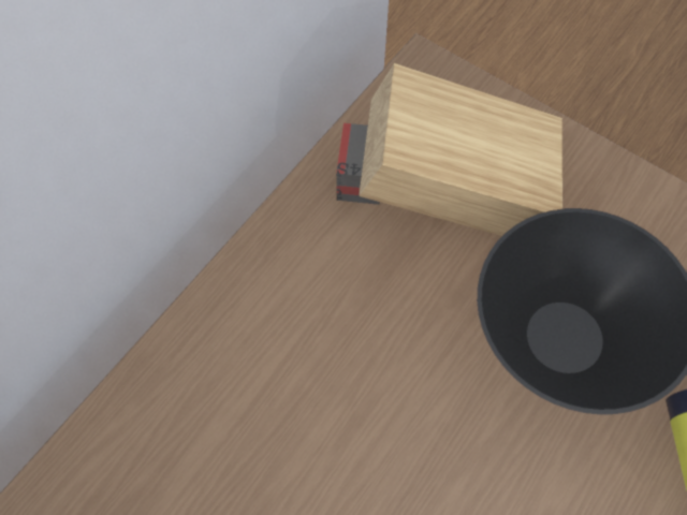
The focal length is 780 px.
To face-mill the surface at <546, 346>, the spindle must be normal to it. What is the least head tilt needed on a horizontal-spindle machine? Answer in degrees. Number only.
90
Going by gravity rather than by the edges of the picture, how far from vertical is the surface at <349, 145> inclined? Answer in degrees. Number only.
90
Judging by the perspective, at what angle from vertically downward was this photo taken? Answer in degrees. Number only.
26
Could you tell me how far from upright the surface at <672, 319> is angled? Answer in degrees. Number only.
33
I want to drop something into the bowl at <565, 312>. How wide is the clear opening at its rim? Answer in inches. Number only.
6
